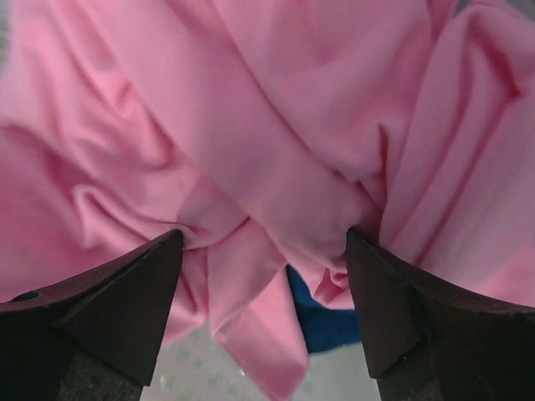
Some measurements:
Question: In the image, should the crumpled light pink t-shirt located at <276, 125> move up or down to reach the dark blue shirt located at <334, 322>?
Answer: down

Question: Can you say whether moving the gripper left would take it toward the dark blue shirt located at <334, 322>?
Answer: no

